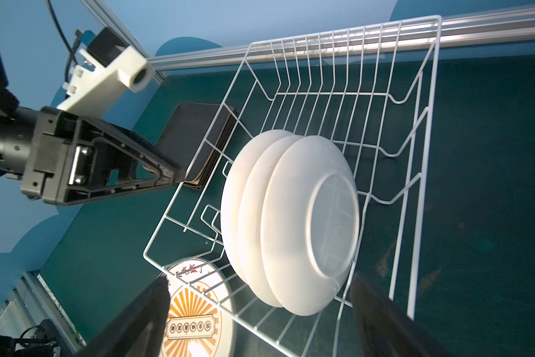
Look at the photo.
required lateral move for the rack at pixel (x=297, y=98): right
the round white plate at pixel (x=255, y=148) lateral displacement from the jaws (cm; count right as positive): -0.1
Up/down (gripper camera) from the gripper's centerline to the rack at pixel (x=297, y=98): up
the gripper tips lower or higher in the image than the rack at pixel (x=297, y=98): lower
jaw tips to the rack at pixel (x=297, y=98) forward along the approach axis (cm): 43.3
